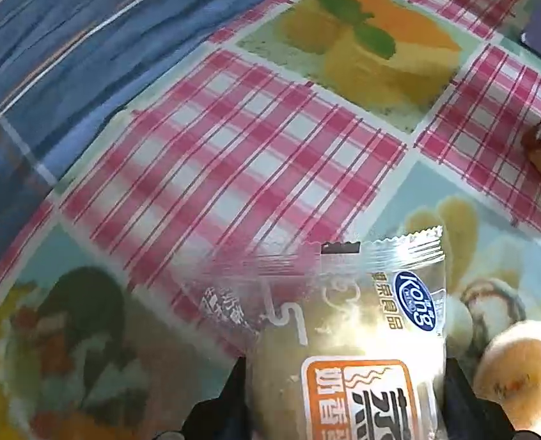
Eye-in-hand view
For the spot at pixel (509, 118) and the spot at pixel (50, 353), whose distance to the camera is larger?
The spot at pixel (509, 118)
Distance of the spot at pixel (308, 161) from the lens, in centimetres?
17.6 cm
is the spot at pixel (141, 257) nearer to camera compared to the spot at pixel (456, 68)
Yes
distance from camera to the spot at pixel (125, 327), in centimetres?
14.9 cm
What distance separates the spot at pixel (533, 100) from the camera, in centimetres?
19.2 cm
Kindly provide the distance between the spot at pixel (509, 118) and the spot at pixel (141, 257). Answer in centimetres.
20.2 cm
